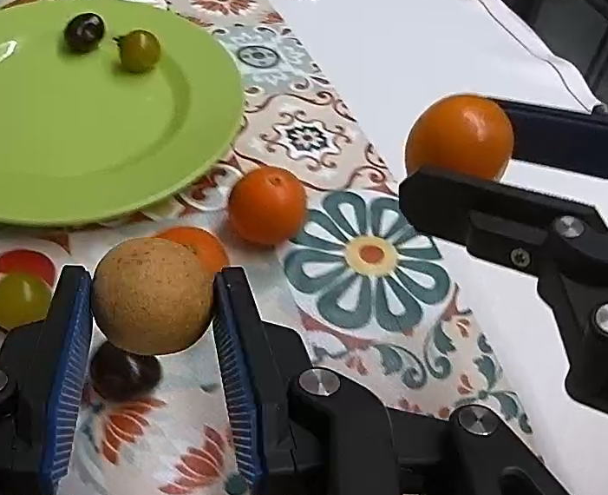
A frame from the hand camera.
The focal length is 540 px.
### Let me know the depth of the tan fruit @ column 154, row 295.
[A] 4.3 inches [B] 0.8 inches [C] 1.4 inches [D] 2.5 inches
A

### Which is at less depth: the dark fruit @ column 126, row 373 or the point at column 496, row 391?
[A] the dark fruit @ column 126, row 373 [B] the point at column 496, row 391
A

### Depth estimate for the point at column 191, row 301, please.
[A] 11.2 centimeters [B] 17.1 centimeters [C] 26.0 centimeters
A

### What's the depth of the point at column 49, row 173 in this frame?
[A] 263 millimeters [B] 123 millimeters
A

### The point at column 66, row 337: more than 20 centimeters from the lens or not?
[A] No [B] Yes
A

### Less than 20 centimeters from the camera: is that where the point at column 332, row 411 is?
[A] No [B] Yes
B

